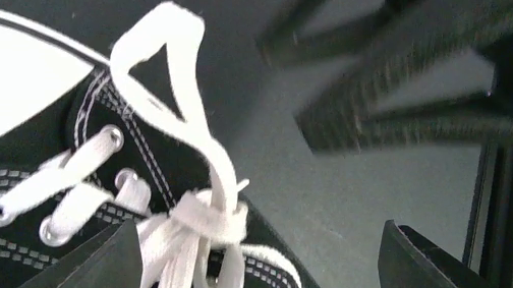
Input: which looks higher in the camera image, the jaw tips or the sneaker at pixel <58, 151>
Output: the sneaker at pixel <58, 151>
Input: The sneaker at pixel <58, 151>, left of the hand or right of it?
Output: left
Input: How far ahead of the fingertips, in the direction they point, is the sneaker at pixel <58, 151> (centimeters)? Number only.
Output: 4.0
